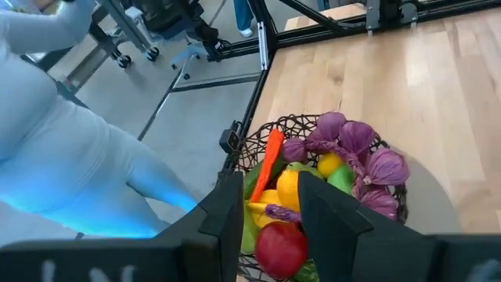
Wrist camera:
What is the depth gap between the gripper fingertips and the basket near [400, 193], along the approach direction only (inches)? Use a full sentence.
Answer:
Along where the gripper points, the separation between its tips and the basket near [400, 193] is 7.5 in.
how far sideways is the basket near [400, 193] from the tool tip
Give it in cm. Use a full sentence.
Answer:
To line the gripper up with the basket near [400, 193], it needs to move 18.8 cm right.
